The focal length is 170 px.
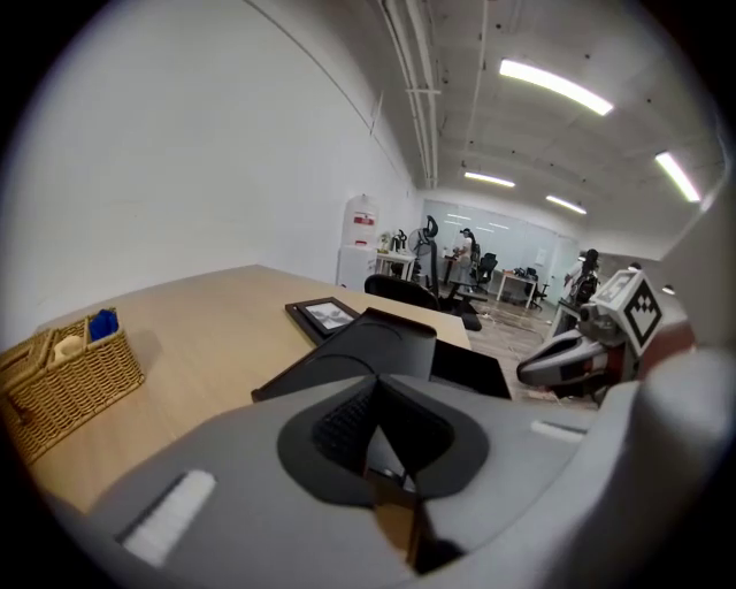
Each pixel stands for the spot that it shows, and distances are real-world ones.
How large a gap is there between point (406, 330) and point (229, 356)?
1.007 ft

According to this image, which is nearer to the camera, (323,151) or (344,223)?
(323,151)

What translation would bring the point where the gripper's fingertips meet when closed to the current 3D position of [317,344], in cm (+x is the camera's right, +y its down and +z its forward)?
(-10.8, 4.3, 19.9)

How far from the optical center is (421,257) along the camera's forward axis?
471.9 centimetres

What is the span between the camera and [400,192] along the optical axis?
310.3 centimetres

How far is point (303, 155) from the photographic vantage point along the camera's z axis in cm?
87.0

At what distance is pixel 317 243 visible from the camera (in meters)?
1.29

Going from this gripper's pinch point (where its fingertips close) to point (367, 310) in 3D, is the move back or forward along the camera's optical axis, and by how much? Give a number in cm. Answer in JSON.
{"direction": "forward", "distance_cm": 21.3}

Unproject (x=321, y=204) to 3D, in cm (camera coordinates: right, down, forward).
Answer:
(-37.8, -67.2, 119.1)

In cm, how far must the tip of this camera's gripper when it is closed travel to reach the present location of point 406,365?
10.7

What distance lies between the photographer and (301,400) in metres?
0.07

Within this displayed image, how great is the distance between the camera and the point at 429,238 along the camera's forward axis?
1.43 metres

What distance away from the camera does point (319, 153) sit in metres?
0.98

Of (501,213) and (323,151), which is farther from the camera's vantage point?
(501,213)

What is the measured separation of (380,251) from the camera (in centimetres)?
231.9

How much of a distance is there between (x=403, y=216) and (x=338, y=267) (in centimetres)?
271.7

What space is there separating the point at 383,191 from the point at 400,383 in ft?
8.72

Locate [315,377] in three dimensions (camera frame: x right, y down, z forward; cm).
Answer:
(-5.7, 8.7, 16.2)

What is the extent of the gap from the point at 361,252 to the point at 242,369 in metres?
1.44

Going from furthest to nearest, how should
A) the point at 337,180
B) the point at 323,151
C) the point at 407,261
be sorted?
the point at 407,261 > the point at 337,180 > the point at 323,151

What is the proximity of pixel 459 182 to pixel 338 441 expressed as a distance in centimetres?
577.3

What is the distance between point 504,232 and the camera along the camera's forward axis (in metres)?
3.96

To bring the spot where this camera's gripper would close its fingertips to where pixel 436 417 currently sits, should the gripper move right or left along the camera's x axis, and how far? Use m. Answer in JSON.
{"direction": "right", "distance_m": 0.017}

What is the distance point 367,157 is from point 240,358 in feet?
6.92

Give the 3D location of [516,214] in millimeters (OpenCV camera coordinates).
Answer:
(4030, -2183, 3701)

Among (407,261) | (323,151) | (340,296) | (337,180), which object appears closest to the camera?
(340,296)

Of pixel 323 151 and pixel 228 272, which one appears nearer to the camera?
pixel 228 272
